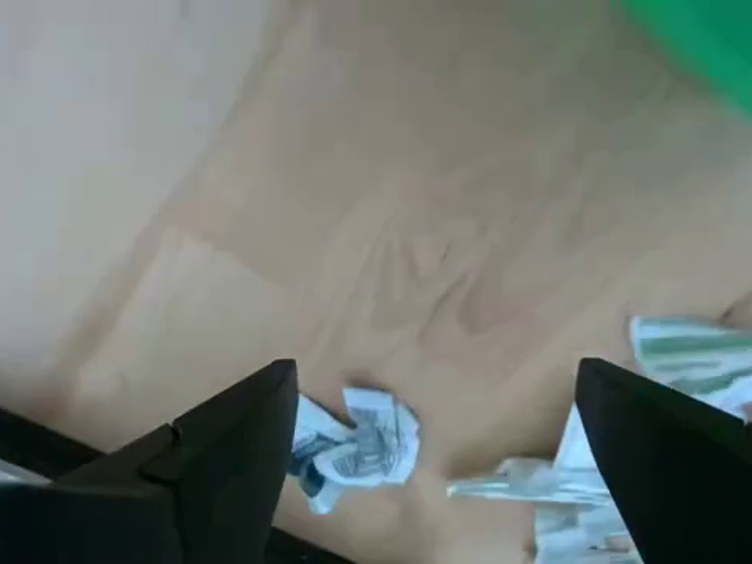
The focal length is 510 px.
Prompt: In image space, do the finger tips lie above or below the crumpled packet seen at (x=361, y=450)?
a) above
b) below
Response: a

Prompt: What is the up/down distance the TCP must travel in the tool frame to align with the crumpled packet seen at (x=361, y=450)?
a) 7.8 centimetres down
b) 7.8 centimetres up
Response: a

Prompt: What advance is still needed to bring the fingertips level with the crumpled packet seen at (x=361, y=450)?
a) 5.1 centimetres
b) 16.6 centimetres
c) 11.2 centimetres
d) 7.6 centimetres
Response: d

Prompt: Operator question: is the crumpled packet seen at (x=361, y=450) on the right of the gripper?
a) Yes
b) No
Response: b

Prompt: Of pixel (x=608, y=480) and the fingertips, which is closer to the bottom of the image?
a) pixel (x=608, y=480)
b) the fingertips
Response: a

